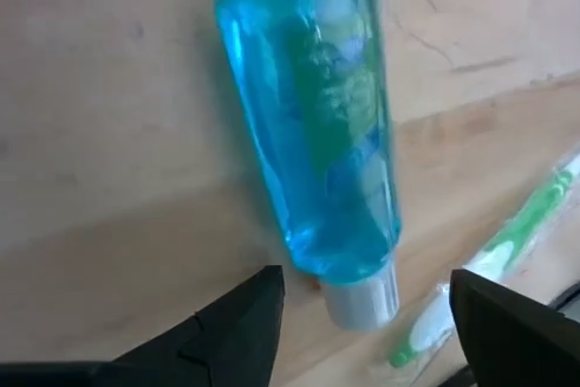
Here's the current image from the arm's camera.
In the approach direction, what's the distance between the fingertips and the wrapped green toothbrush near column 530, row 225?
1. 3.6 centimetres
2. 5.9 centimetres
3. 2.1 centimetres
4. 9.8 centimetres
2. 5.9 centimetres
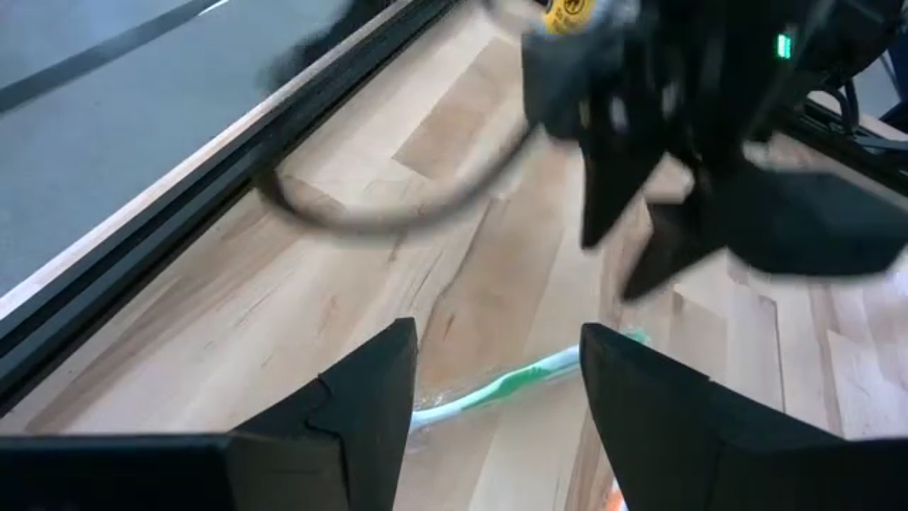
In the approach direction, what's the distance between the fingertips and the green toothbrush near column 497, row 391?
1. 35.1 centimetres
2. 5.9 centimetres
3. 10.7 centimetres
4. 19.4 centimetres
3. 10.7 centimetres
